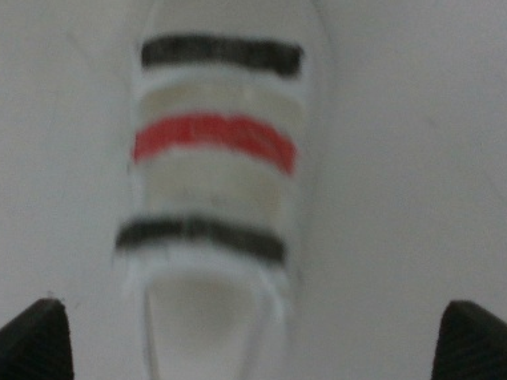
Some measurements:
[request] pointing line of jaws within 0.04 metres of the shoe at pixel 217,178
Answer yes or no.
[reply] yes
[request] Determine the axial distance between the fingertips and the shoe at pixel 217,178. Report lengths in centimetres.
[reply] roughly 5.5 centimetres
